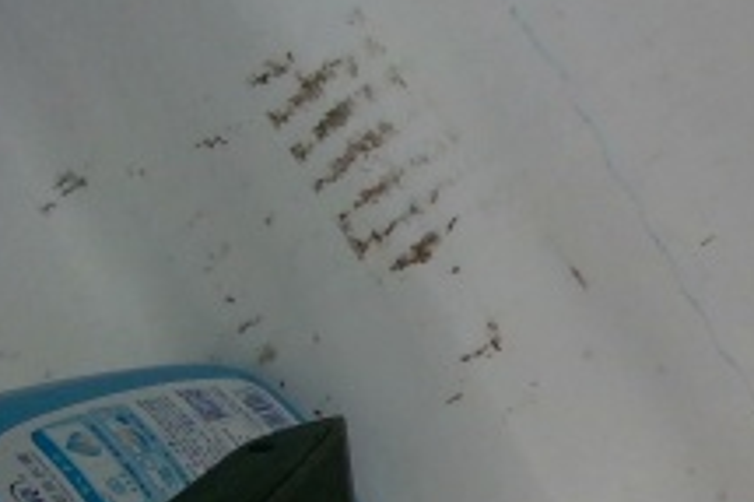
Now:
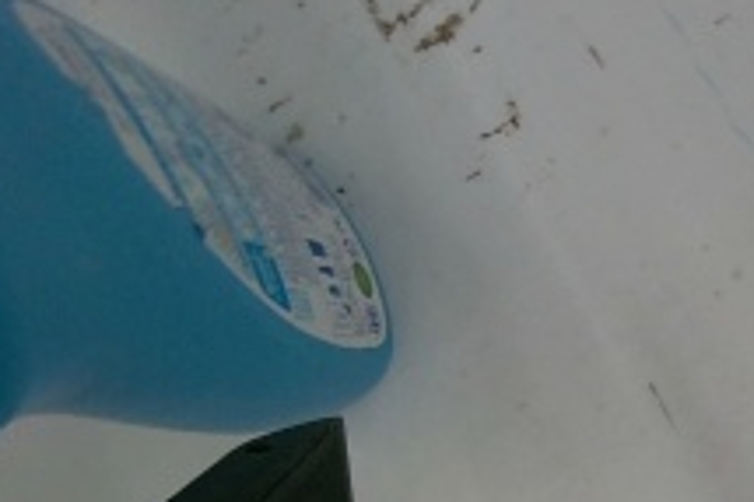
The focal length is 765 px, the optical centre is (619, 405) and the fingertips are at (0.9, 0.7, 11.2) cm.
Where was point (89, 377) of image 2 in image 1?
out of view
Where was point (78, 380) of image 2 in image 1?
out of view
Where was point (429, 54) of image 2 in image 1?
[406, 274]
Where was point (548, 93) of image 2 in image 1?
[531, 314]
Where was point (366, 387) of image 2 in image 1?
out of view
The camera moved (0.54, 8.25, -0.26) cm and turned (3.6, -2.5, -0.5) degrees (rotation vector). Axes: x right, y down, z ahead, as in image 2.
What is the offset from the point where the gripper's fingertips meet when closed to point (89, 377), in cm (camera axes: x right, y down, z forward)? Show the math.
In image 1: out of view, so can't triangulate
Depth by eye ≈ 12.1 cm
Right of the camera = (x − centre x) × depth / focal length = (89 − 619) × 12.1 / 765 = -8.4 cm
Down from the camera = (y − centre y) × depth / focal length = (377 − 405) × 12.1 / 765 = -0.4 cm
Offset = (right, down, depth) − fingertips = (-8.4, -0.4, 12.1) − (0.9, 0.7, 11.2) = (-9.3, -1.1, 0.9) cm
Would closing now pinch that exact spot? no
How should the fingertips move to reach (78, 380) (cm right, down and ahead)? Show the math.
In image 1: out of view, so can't triangulate
Depth by eye ≈ 12.0 cm
Right of the camera = (x − centre x) × depth / focal length = (78 − 619) × 12.0 / 765 = -8.5 cm
Down from the camera = (y − centre y) × depth / focal length = (380 − 405) × 12.0 / 765 = -0.4 cm
Offset = (right, down, depth) − fingertips = (-8.5, -0.4, 12.0) − (0.9, 0.7, 11.2) = (-9.4, -1.1, 0.8) cm
Would closing now pinch that exact spot? no
